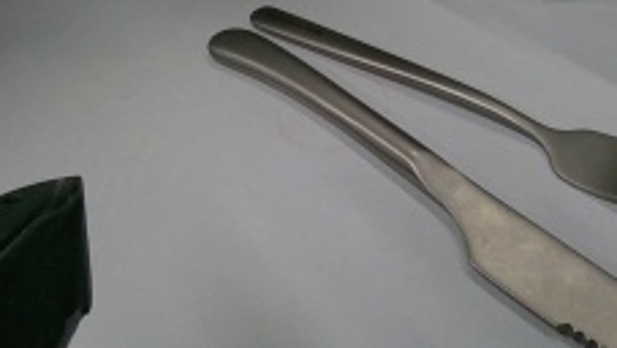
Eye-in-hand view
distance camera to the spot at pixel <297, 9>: 245 mm
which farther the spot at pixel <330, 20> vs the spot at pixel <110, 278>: The spot at pixel <330, 20>
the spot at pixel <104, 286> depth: 174 mm
